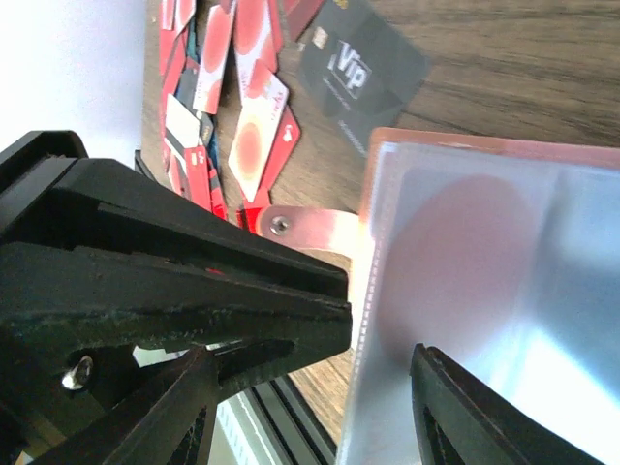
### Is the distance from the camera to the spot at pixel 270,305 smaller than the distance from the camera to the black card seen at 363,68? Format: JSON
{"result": true}

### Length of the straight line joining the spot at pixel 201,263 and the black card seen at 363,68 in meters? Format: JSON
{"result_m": 0.13}

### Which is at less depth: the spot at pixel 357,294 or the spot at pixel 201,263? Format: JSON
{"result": "spot at pixel 201,263"}

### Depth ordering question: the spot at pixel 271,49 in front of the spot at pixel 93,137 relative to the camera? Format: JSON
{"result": true}

